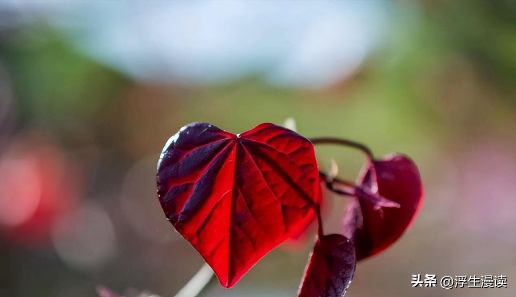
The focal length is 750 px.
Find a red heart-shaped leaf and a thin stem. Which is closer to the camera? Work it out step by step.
Red heart-shaped leaf: pixel (237, 191), depth ≈ 22.0 cm
Thin stem: pixel (344, 143), depth ≈ 24.5 cm
Compare the depths: 22.0 < 24.5
Answer: red heart-shaped leaf
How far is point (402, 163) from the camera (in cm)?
25.5
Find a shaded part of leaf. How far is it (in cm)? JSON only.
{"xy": [387, 219], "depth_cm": 24.0}
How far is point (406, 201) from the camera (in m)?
0.25
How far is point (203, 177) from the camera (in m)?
0.22
